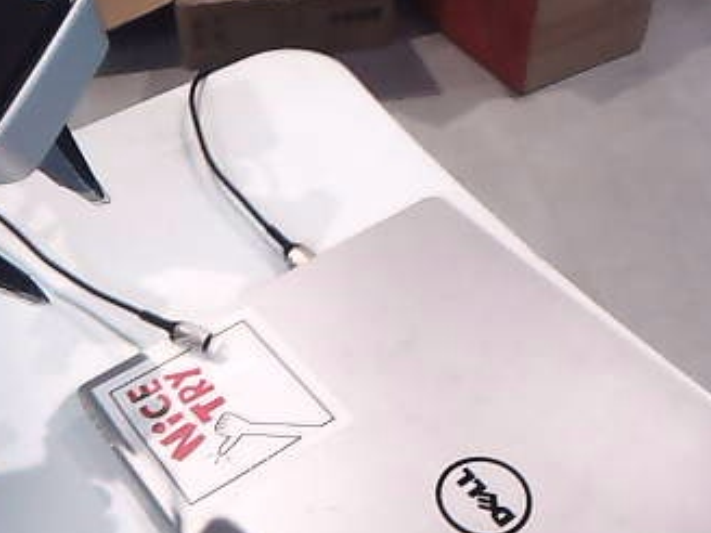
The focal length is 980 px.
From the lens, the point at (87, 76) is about 31.7 centimetres away.
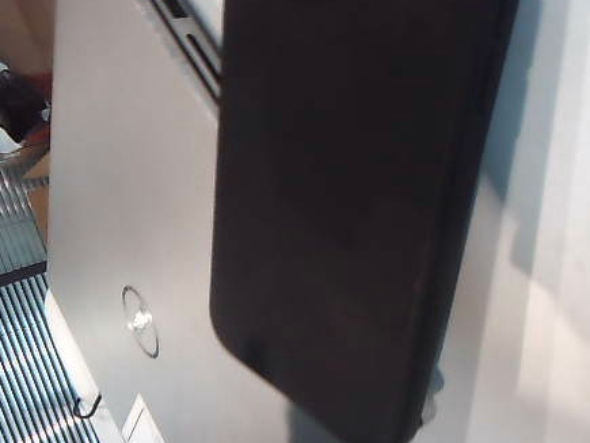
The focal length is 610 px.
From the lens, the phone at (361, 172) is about 14.7 centimetres away.
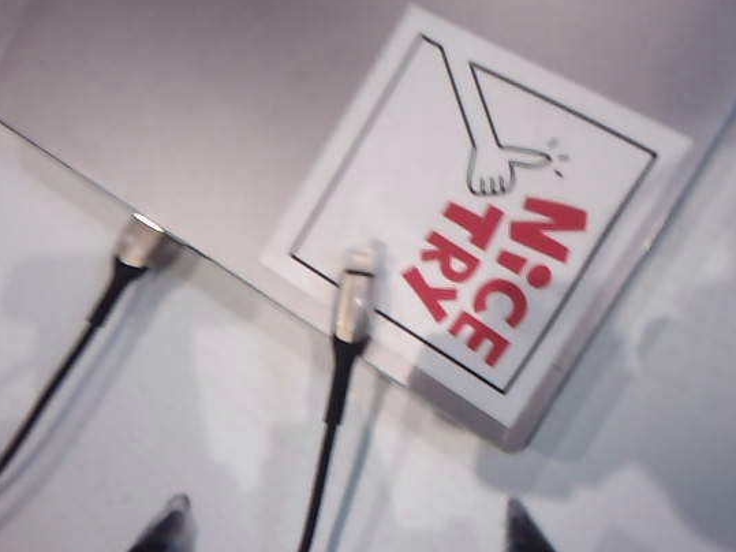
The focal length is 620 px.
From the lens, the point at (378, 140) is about 18.6 centimetres away.
